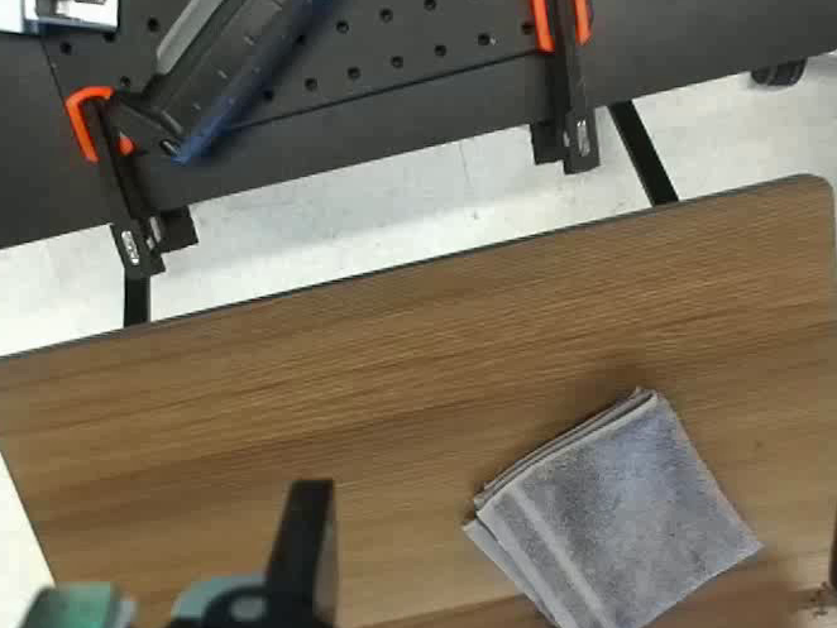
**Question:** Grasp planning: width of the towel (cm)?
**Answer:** around 17.7 cm

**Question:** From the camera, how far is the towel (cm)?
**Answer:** around 74.0 cm

